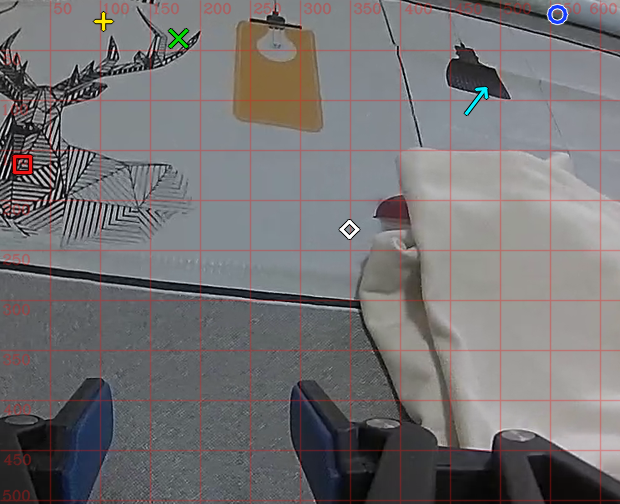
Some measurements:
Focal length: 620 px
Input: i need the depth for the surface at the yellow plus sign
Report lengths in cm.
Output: Measured from the camera, the surface at the yellow plus sign is 42.5 cm away.
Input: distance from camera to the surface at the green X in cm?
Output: The depth of the surface at the green X is 43.1 cm.
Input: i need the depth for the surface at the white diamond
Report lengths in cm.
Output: The picture puts the surface at the white diamond at a depth of 36.3 cm.
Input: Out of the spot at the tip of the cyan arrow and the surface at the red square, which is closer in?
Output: Between the spot at the tip of the cyan arrow and the surface at the red square, the one that comes first in depth is the surface at the red square.
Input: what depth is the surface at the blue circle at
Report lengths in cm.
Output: The scene depth at the surface at the blue circle is 59.6 cm.
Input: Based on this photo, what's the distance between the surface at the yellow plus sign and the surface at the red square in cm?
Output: Measured in 3D, the distance from the surface at the yellow plus sign to the surface at the red square is 15.4 cm.
